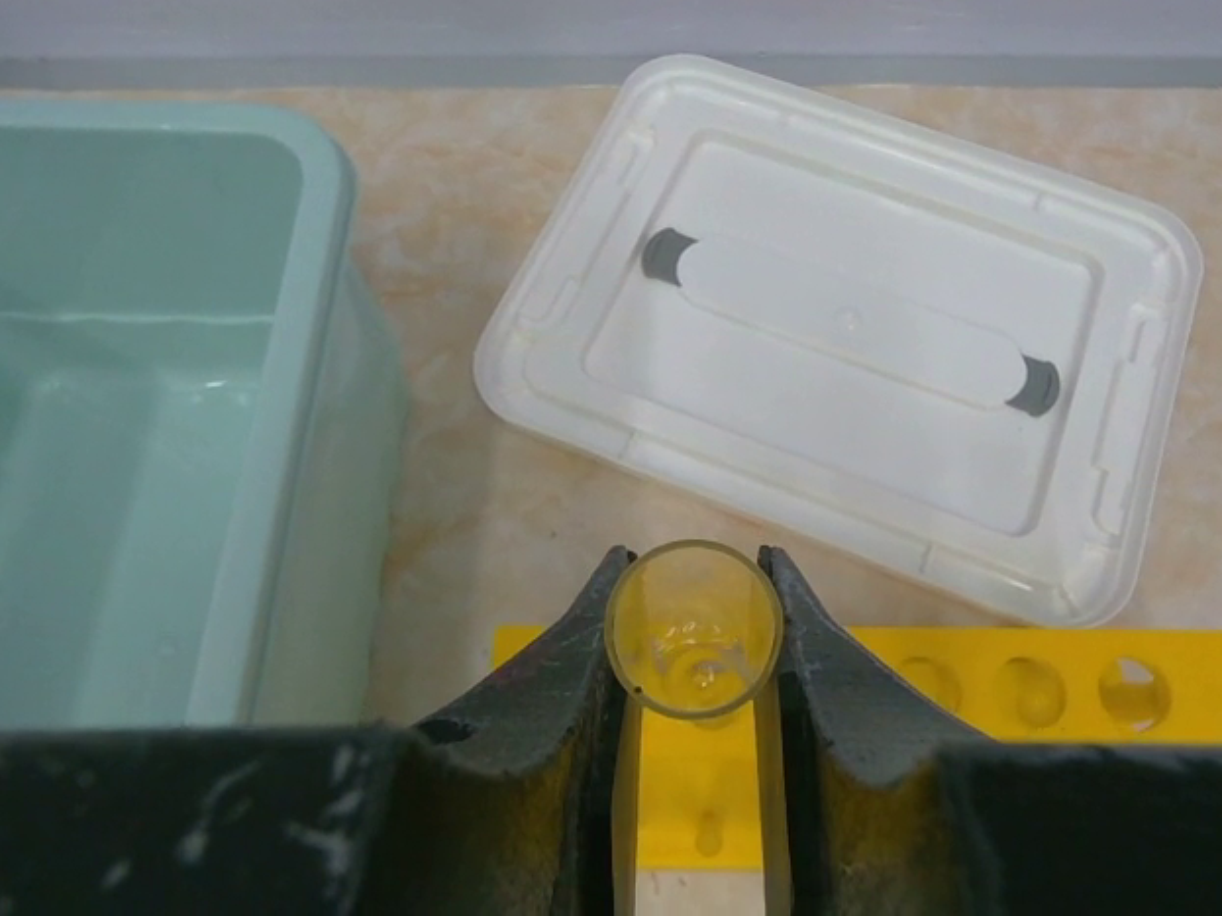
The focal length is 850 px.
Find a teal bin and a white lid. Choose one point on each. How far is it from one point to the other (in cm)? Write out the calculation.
Teal bin: at (155, 387), depth ~ 37.3 cm
White lid: at (928, 289), depth ~ 40.1 cm
Offset across the image ~ 35.2 cm
Depth offset = 40.1 - 37.3 = 2.8 cm
Straight-line distance = sqrt(offset across the image**2 + depth offset**2) = sqrt(35.2**2 + 2.8**2) = 35.3 cm
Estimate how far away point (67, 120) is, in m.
0.248
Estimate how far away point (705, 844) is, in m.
0.304
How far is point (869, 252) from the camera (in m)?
0.408
